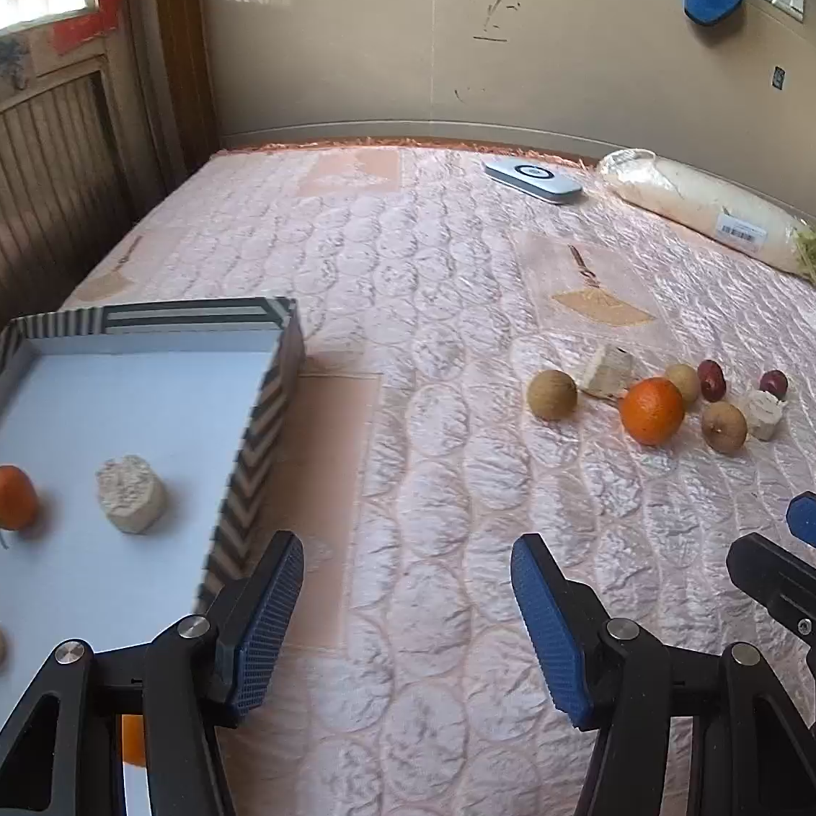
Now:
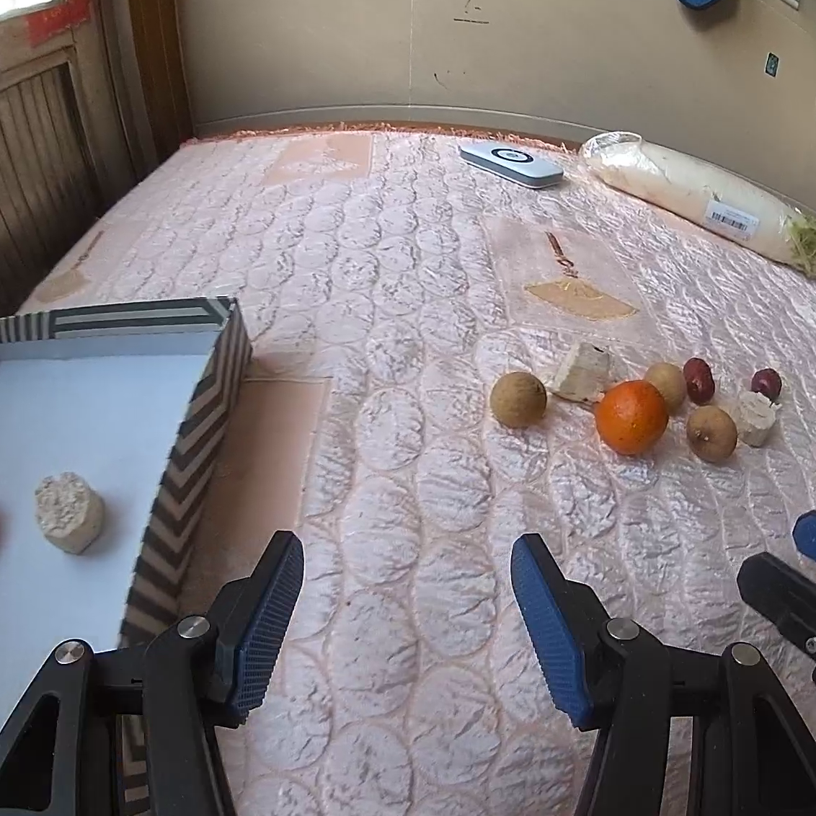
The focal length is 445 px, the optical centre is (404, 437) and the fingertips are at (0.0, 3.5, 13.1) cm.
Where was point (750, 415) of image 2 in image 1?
[759, 411]
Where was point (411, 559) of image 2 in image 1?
[462, 533]
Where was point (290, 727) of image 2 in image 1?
[353, 689]
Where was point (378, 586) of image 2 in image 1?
[433, 557]
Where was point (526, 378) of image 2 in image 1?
[559, 375]
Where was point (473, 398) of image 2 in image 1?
[511, 394]
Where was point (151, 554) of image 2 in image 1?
[227, 525]
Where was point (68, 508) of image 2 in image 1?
[132, 488]
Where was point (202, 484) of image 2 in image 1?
[266, 467]
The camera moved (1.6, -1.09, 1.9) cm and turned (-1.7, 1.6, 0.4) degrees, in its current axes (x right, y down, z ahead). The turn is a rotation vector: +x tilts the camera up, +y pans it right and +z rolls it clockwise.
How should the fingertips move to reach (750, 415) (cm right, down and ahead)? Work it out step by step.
Same point in image 1: (759, 411)
Lens distortion: too large to triangulate
Depth by eye ~ 18.7 cm
Right of the camera ~ 18.7 cm
Down from the camera ~ -1.2 cm
Offset = (right, down, depth) - fingertips = (18.7, -1.2, 18.7) - (0.0, 3.5, 13.1) = (18.7, -4.7, 5.6) cm
Would closing now pinch that exact spot? no
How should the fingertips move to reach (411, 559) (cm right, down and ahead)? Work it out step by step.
Same point in image 1: (462, 533)
Lens distortion: small
Corrected for the turn = (462, 533) rotated by (1.7, -1.6, -0.4) degrees = (450, 519)
Parallax in y = 519 - 559 = -40 px
Pixels from centre = 519 - 437 = 82 px
Depth = (focal length * move down - pixels from centre * move ahead) / parallax = (445 * (-1.09) - 82 * 1.9) / (-40) = (-485.05 - 155.8) / (-40) = -640.85 / (-40) = 16.0 cm
Right of the camera = (x - centre x) * depth / focal length = (411 - 404) * 16.0 / 445 = 0.3 cm
Down from the camera = (y - centre y) * depth / focal length = (559 - 437) * 16.0 / 445 = 4.4 cm
Offset = (right, down, depth) - fingertips = (0.3, 4.4, 16.0) - (0.0, 3.5, 13.1) = (0.3, 0.9, 2.9) cm
Would closing now pinch that exact spot? no
